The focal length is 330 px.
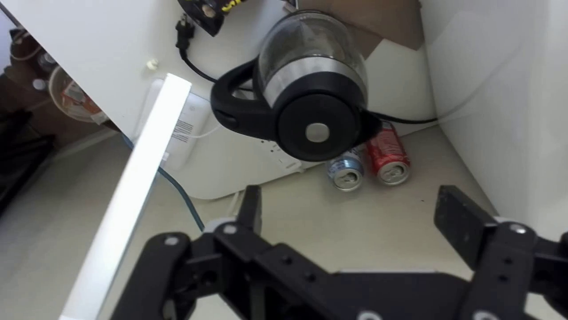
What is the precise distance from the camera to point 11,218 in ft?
4.047

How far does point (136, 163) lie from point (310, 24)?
297 millimetres

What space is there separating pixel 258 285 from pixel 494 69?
0.332 metres

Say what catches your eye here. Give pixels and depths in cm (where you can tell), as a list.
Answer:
- white lamp (129,191): 38.4 cm
- red can (386,153): 55.4 cm
- glass kettle (313,80)

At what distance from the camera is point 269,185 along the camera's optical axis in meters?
0.718

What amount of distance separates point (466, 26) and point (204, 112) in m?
0.435

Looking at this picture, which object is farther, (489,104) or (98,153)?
(98,153)

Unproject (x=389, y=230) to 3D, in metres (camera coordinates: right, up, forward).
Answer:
(0.163, -0.109, 0.512)

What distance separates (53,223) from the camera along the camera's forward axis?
1049mm

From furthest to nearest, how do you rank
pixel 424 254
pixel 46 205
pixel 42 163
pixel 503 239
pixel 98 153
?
pixel 42 163 > pixel 98 153 > pixel 46 205 > pixel 424 254 > pixel 503 239

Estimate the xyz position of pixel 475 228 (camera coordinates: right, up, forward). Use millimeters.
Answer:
(74, -26, 127)

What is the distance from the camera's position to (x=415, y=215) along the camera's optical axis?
51.2 cm

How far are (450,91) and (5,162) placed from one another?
1884 millimetres

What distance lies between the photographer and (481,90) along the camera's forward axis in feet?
1.212

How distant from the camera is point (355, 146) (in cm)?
39.3

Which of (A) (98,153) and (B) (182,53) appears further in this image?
(A) (98,153)

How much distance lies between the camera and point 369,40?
53.0 centimetres

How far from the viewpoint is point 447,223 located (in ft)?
0.488
